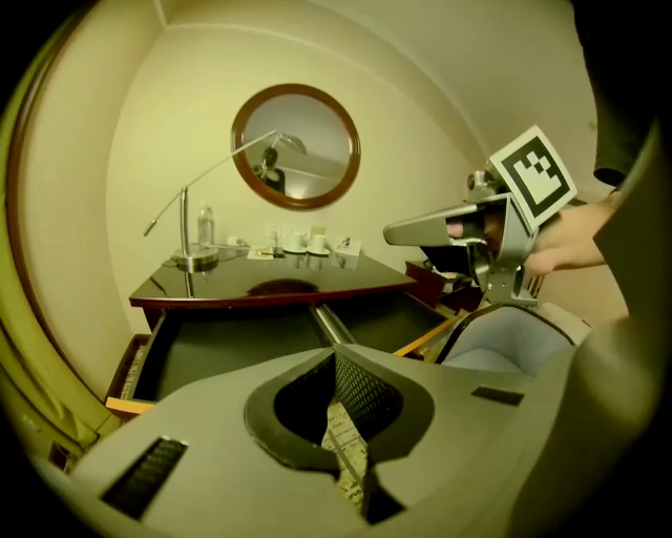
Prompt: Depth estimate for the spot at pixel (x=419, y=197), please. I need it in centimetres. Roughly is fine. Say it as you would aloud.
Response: One hundred thirty-six centimetres.

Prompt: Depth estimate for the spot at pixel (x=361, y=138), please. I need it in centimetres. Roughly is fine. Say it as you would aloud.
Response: Ninety-three centimetres.

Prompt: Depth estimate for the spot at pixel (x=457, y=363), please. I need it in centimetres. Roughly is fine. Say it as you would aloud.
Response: Sixty-nine centimetres.

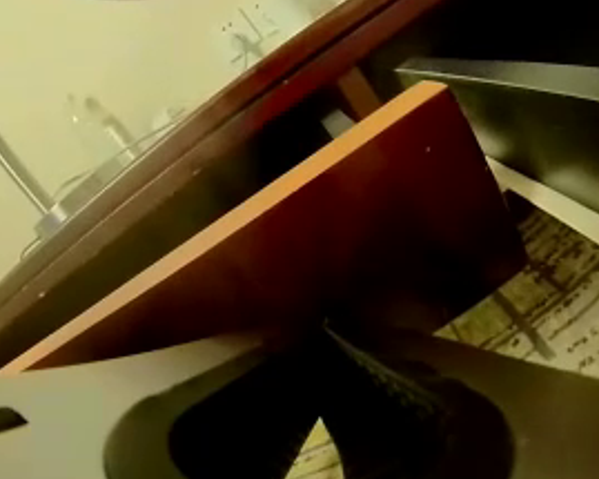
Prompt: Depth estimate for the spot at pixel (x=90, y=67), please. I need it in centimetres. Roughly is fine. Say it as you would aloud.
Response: Sixty-four centimetres.

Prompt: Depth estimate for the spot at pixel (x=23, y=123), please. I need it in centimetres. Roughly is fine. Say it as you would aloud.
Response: Sixty-nine centimetres.

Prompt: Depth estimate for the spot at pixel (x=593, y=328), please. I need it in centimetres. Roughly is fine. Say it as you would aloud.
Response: Fifty-eight centimetres.

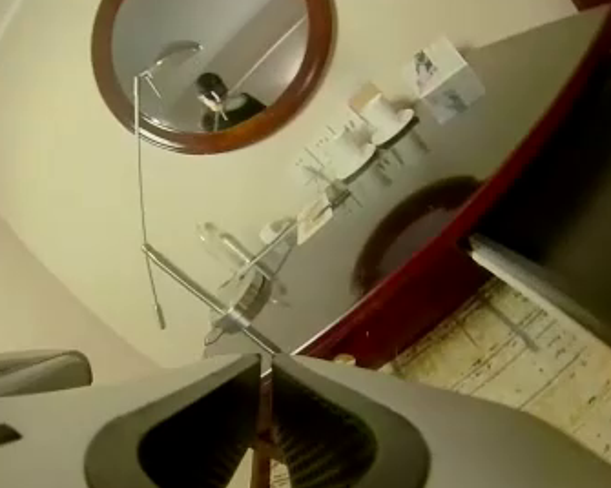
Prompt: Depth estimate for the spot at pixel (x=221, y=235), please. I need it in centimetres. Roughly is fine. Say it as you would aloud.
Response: Ninety-one centimetres.

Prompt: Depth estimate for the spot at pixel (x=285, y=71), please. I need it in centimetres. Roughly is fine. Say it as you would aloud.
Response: Seventy-four centimetres.

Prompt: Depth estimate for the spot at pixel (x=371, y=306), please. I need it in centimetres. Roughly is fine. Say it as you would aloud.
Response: Thirty-seven centimetres.

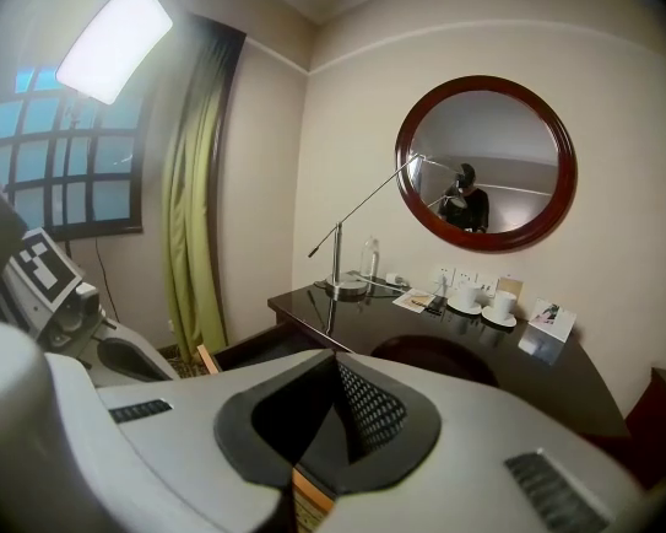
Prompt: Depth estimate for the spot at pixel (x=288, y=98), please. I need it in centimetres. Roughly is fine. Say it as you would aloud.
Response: One hundred four centimetres.

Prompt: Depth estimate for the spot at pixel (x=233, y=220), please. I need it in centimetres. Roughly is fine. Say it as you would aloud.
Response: One hundred two centimetres.

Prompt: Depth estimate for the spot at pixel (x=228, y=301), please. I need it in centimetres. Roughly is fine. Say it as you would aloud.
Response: One hundred ten centimetres.

